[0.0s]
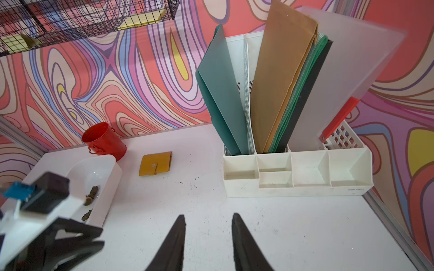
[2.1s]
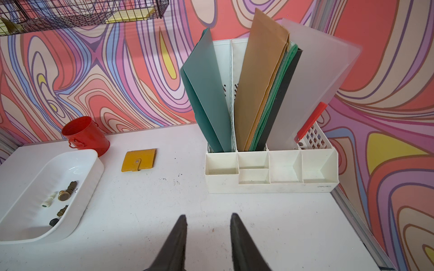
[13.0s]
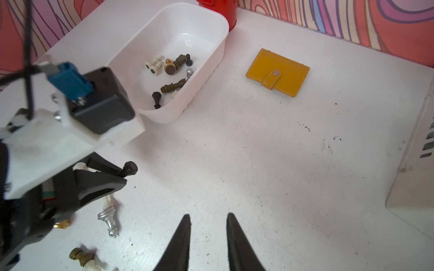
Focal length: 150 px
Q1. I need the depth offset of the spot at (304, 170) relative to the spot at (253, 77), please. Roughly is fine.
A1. around -59 millimetres

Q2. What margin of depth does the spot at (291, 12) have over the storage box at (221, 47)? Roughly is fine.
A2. around 90 millimetres

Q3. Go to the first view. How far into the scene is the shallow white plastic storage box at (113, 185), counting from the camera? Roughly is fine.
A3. around 481 millimetres

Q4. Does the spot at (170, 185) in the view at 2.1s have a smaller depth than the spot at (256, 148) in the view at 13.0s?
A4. no

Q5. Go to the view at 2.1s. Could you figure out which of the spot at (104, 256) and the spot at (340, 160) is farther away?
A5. the spot at (340, 160)

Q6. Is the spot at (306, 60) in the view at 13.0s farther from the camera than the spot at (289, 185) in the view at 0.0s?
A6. no

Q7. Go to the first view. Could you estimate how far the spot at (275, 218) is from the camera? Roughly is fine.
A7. around 367 millimetres

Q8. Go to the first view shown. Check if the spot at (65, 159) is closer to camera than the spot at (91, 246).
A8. no

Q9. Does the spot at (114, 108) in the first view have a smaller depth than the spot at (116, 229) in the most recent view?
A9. no

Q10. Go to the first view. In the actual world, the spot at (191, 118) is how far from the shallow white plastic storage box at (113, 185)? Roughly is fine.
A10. around 353 millimetres

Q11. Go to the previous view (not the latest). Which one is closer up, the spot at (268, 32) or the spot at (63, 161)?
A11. the spot at (268, 32)

